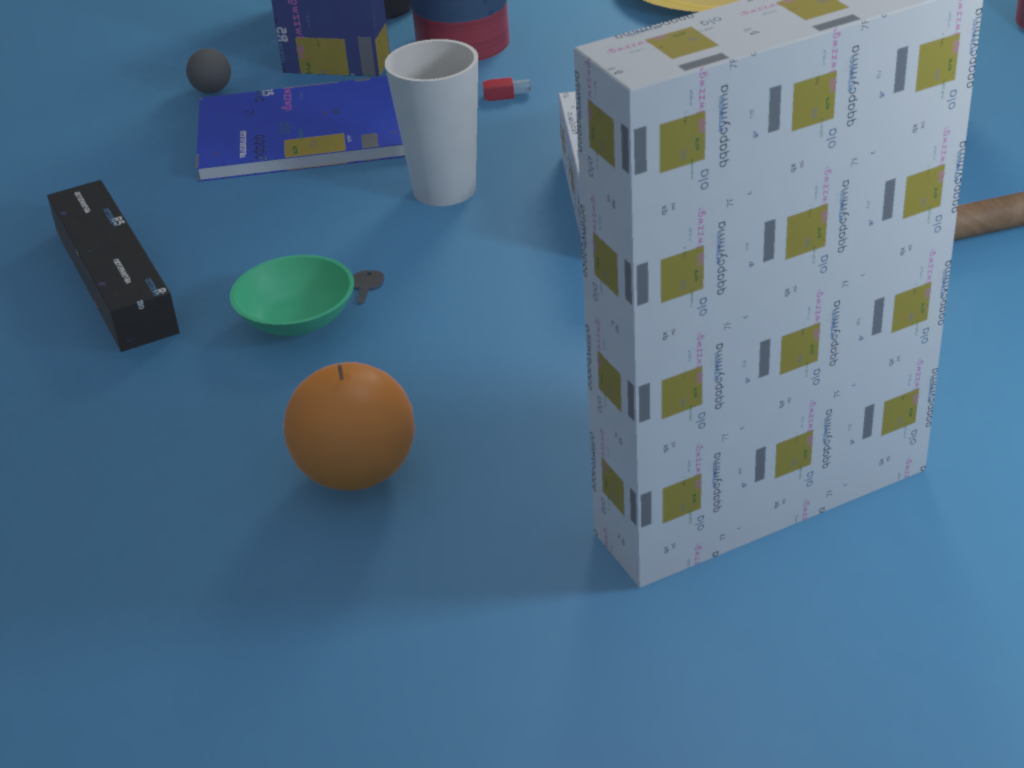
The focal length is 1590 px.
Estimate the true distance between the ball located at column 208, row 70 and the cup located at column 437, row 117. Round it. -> 31 cm
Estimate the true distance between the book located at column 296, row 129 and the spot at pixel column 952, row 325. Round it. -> 58 cm
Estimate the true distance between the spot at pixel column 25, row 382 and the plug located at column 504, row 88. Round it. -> 50 cm
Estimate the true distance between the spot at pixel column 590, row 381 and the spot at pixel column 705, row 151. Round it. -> 17 cm
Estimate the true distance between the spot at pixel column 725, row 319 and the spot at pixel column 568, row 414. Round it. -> 23 cm
